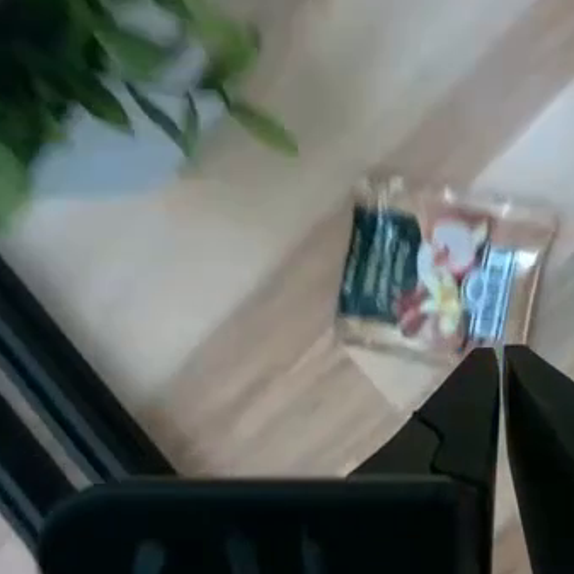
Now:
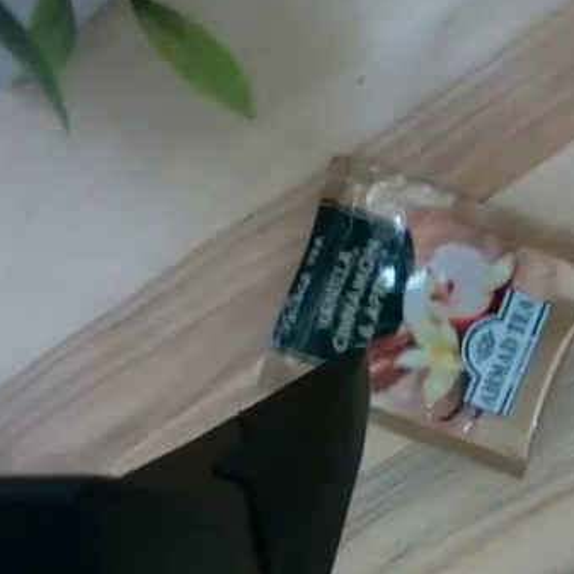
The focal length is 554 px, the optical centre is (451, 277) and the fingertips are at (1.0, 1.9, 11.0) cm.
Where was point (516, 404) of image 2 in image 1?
[506, 331]
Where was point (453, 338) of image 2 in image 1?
[454, 287]
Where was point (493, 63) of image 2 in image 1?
[454, 94]
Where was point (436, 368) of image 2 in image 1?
[446, 311]
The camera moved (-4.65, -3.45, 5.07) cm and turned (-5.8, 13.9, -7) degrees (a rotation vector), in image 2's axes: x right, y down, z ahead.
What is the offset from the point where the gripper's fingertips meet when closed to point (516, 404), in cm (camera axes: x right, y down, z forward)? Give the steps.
Match in image 1: (506, 331)
Lens distortion: small
Without the rotation = (506, 331) rotated by (5.8, -13.9, 7) degrees = (368, 273)
Disparity in x = 368 - 516 = -148 px
Pixels from centre = 368 - 451 = -83 px
Depth = (focal length * move right - pixels from centre * move ahead) / disparity = (554 * (-4.65) - (-83) * 5.07) / (-148) = (-2576.1 - (-420.81)) / (-148) = -2155.29 / (-148) = 14.6 cm
Right of the camera = (x - centre x) * depth / focal length = (516 - 451) * 14.6 / 554 = 1.7 cm
Down from the camera = (y - centre y) * depth / focal length = (404 - 277) * 14.6 / 554 = 3.3 cm
Offset = (right, down, depth) - fingertips = (1.7, 3.3, 14.6) - (1.0, 1.9, 11.0) = (0.7, 1.4, 3.6) cm
Between the fingers? no
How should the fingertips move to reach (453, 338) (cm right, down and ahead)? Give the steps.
Match in image 1: (454, 287)
Lens distortion: small
Without the rotation = (454, 287) rotated by (5.8, -13.9, 7) degrees = (319, 222)
Disparity in x = 319 - 453 = -134 px
Pixels from centre = 319 - 451 = -132 px
Depth = (focal length * move right - pixels from centre * move ahead) / disparity = (554 * (-4.65) - (-132) * 5.07) / (-134) = (-2576.1 - (-669.24)) / (-134) = -1906.86 / (-134) = 14.2 cm
Right of the camera = (x - centre x) * depth / focal length = (453 - 451) * 14.2 / 554 = 0.1 cm
Down from the camera = (y - centre y) * depth / focal length = (338 - 277) * 14.2 / 554 = 1.6 cm
Offset = (right, down, depth) - fingertips = (0.1, 1.6, 14.2) - (1.0, 1.9, 11.0) = (-0.9, -0.3, 3.2) cm
Between the fingers? no
